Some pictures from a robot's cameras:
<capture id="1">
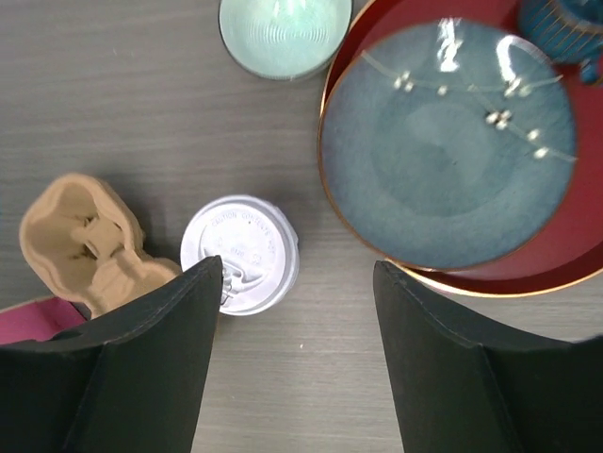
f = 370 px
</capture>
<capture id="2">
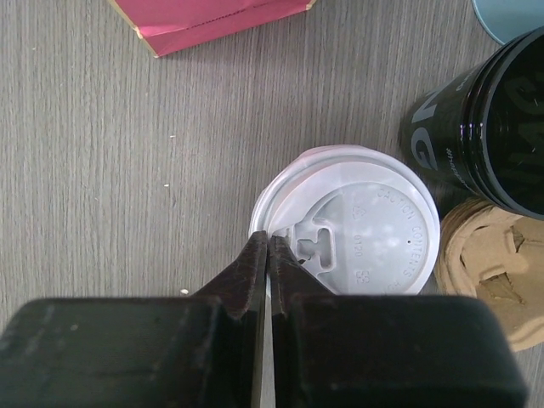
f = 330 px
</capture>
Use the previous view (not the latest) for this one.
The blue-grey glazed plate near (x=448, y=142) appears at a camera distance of 32.8 cm.
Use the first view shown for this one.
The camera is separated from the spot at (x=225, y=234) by 26.8 cm.
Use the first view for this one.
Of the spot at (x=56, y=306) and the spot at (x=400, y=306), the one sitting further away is the spot at (x=56, y=306).
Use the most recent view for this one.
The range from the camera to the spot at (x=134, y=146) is 23.0 cm.
